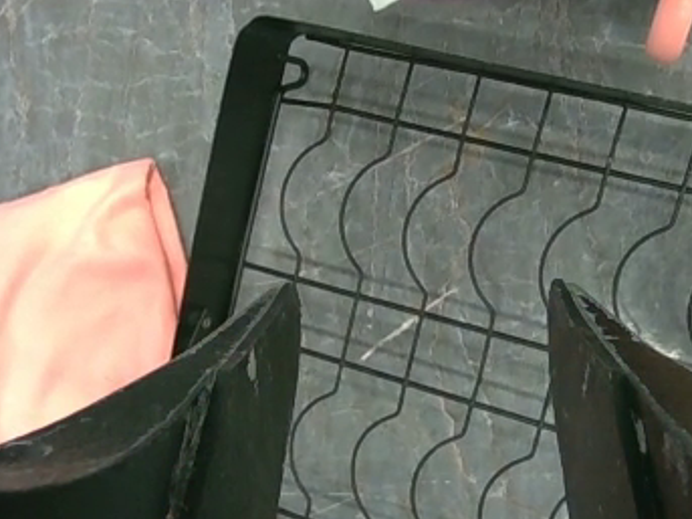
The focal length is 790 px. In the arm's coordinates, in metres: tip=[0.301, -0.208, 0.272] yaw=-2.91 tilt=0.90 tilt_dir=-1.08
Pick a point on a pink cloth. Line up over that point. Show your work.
Pink cloth: at (5, 314)
Where the gripper would land: (588, 229)
Offset right in the image ≈ -0.328 m
Offset up in the image ≈ -0.050 m
Image right, in the arm's axes = (cos(yaw), sin(yaw)) = (cos(-2.91), sin(-2.91)) = (-0.973, -0.230)
Image up, in the arm's axes = (-sin(yaw), cos(yaw)) = (0.230, -0.973)
Move = offset right × image right + offset up × image up = -0.328 × (-0.973, -0.230) + (-0.050) × (0.230, -0.973) = (0.308, 0.124) m
Goal = tip + move = (0.301, -0.208) + (0.308, 0.124) = (0.609, -0.084) m
Length of the move = √(0.308² + 0.124²) = 0.332 m
Lined up before moving (within 0.02 m)? 0.332 ≥ 0.02, so no
